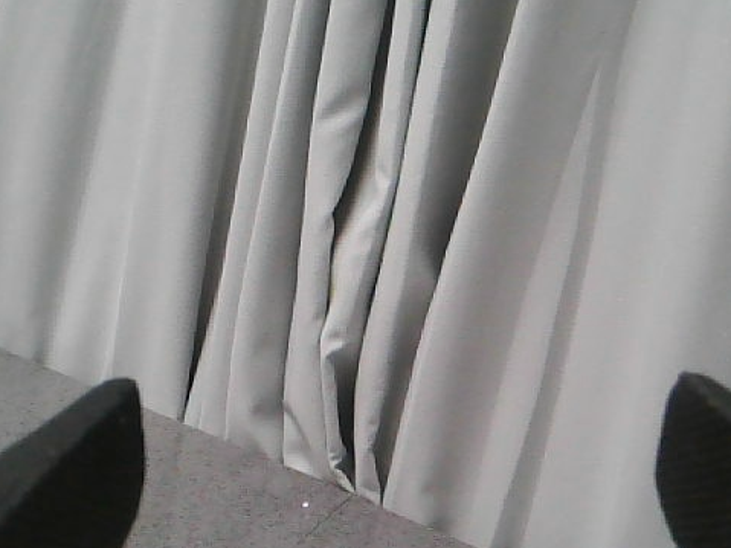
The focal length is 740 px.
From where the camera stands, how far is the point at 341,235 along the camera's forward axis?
0.683 metres

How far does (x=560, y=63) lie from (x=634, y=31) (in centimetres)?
7.2

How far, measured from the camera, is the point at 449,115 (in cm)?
63.7

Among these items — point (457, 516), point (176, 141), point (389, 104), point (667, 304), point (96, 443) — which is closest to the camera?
point (96, 443)

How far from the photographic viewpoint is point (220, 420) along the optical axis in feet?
2.550

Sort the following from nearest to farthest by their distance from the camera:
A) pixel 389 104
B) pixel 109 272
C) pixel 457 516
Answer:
pixel 389 104
pixel 457 516
pixel 109 272

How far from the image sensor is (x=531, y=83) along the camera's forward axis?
1.999ft

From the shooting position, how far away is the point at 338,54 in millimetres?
667

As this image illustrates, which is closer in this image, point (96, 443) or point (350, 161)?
point (96, 443)

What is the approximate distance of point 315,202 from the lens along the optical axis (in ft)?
2.228

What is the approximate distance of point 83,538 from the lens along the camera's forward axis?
0.088 meters

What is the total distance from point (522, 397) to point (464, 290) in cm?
11.2

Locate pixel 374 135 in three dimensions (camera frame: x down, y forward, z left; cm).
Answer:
(-12.9, 68.9, -0.8)

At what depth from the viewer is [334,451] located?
2.354ft

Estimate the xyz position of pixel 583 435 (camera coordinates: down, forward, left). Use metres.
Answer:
(0.141, 0.655, -0.191)

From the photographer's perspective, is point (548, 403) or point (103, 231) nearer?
point (548, 403)

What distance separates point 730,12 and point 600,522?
42.9 cm

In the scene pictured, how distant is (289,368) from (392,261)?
0.157 meters

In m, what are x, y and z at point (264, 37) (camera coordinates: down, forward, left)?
(-0.221, 0.696, 0.094)

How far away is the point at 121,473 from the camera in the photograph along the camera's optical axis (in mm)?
97

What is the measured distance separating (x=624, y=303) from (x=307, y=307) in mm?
283

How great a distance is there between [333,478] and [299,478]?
0.032m

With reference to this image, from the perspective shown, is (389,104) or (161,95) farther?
(161,95)
